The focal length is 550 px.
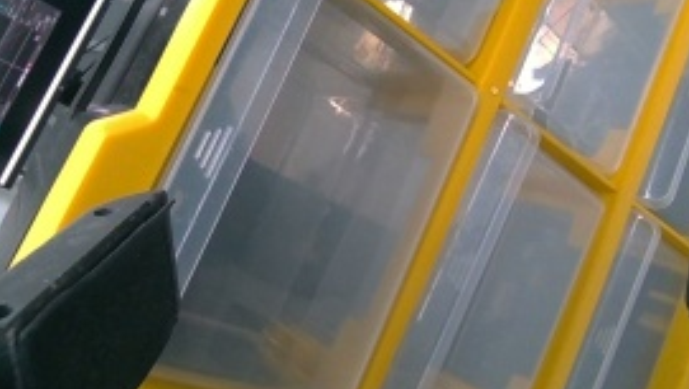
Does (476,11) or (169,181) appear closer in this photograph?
(169,181)

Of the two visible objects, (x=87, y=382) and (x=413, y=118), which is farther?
(x=413, y=118)

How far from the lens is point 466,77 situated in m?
0.181

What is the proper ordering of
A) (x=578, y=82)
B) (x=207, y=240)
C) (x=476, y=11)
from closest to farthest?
(x=207, y=240)
(x=476, y=11)
(x=578, y=82)

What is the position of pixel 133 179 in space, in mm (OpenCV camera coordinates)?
(-48, -4, 129)

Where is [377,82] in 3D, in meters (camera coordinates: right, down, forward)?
(0.010, -0.034, 0.166)

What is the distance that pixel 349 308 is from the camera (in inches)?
6.62

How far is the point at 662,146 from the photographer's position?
0.240m

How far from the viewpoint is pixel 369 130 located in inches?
6.53

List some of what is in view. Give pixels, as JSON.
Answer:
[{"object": "clear drawer", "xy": [331, 217]}]

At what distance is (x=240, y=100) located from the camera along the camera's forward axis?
0.438ft

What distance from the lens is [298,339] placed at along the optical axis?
0.526 feet

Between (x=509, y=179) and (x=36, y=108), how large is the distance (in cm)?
155.8

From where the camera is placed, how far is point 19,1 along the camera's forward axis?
142.3 centimetres

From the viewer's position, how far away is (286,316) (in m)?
0.158

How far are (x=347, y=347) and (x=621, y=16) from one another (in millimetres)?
176

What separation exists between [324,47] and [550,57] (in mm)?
91
